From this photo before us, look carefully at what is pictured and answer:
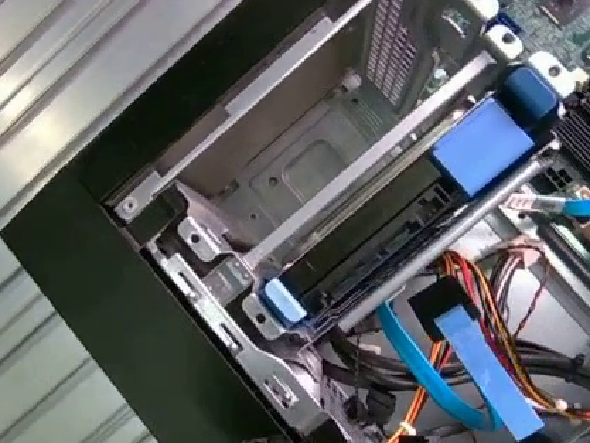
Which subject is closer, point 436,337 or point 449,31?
point 436,337

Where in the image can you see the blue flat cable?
[477,372]

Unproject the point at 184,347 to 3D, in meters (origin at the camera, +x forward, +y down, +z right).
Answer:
(0.177, 0.041, -0.036)

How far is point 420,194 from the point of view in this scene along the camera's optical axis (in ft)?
0.640

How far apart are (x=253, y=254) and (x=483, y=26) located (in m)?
0.107

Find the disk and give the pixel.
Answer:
(378, 256)

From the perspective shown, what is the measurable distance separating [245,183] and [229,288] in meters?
0.162

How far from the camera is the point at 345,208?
0.658ft

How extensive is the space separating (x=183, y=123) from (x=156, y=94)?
0.044 feet

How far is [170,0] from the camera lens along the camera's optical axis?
370mm

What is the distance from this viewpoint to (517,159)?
19.2 centimetres

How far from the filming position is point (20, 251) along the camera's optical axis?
0.599 feet

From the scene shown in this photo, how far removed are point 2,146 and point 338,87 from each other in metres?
0.230

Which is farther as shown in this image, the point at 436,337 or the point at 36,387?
the point at 36,387

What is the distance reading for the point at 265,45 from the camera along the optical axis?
0.599ft

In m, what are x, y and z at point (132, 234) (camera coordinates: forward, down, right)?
(0.185, 0.004, -0.055)

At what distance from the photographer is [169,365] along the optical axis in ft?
0.578

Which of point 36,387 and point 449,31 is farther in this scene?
point 36,387

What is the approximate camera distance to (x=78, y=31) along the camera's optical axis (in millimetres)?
371
